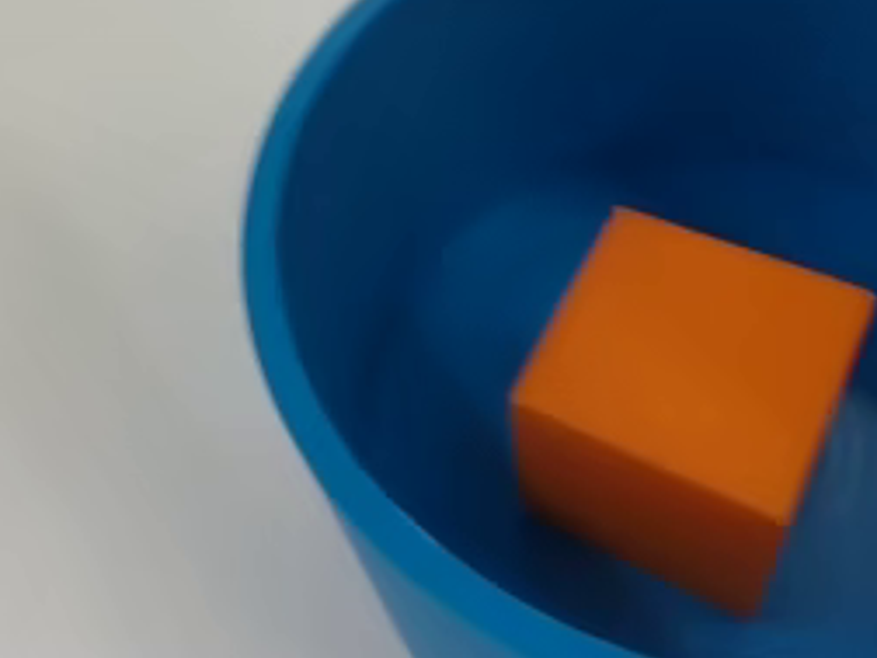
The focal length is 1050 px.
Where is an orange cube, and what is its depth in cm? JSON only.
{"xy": [687, 398], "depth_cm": 19.9}
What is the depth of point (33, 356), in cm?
31.1
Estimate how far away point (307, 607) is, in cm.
25.3
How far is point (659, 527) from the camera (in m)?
0.211
